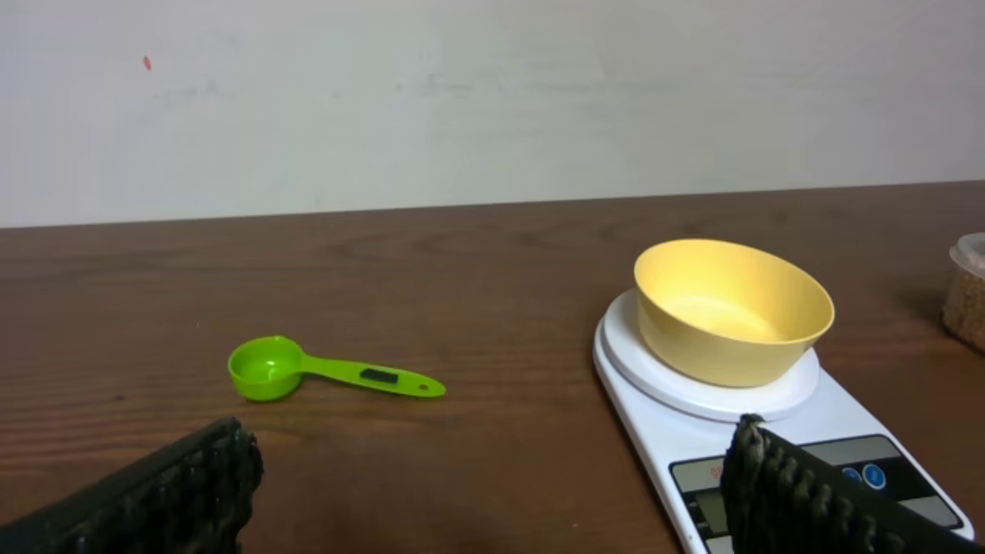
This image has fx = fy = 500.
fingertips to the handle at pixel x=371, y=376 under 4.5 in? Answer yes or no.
no
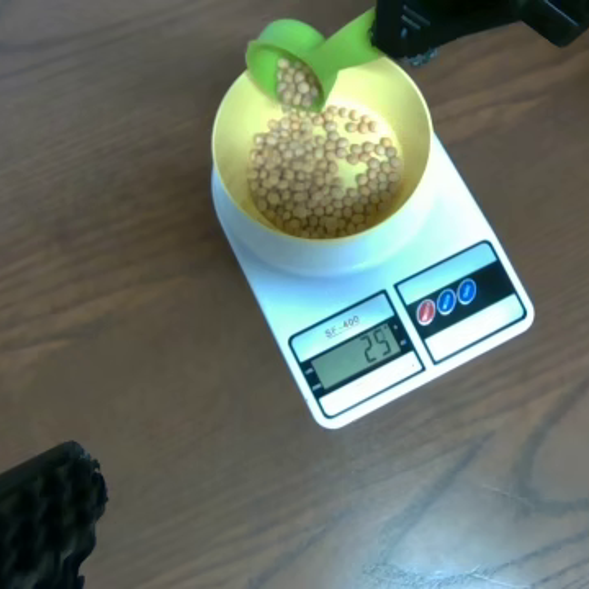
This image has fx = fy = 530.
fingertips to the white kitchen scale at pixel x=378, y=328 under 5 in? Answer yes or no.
no
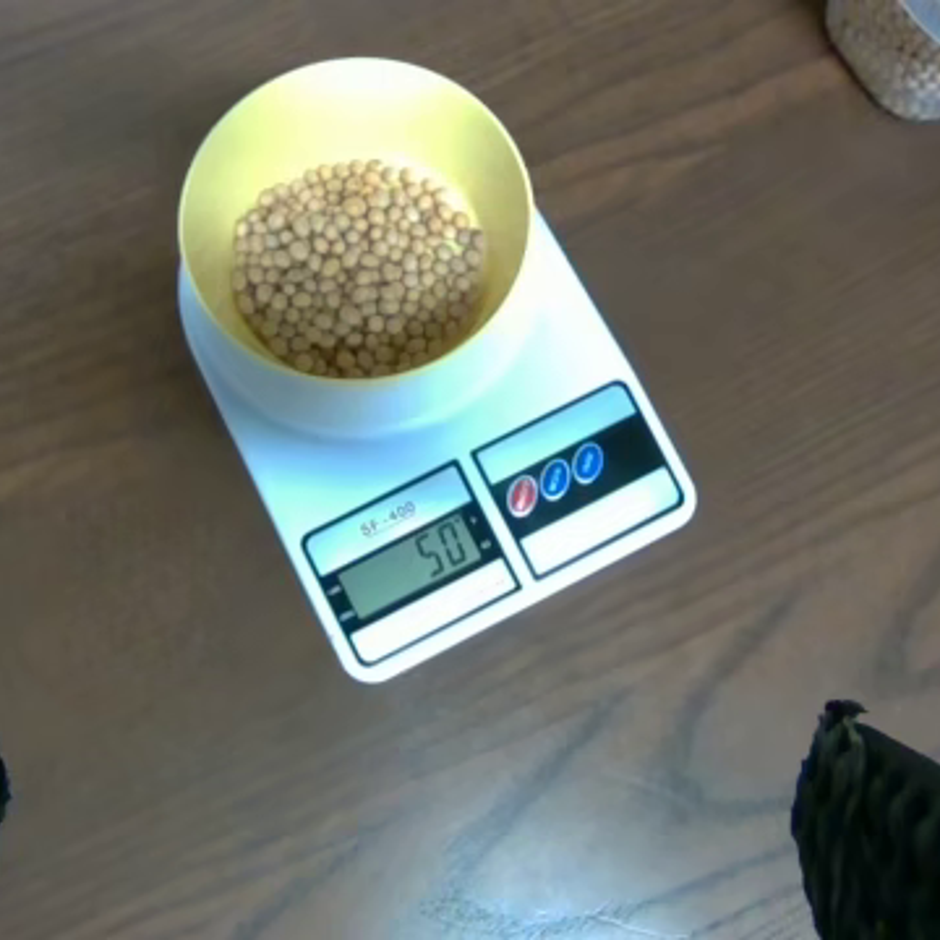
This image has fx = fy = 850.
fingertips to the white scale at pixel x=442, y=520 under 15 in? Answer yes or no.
yes
